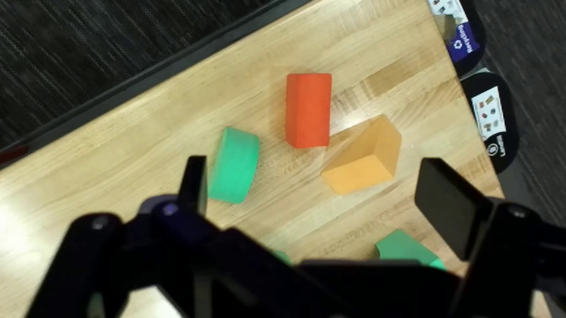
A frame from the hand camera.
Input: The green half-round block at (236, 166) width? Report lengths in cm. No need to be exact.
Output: The green half-round block at (236, 166) is roughly 4 centimetres across.
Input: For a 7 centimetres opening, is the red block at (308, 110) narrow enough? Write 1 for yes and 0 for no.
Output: 1
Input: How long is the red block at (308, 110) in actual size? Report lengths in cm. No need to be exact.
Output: Based on the photo, the length of the red block at (308, 110) is estimated at 8 centimetres.
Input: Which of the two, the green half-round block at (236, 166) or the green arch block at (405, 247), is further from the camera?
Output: Seen from the camera, of the green half-round block at (236, 166) and the green arch block at (405, 247) the further one is the green arch block.
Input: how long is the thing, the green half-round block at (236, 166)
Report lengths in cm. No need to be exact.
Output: Along its longest axis, the green half-round block at (236, 166) measures 8 centimetres.
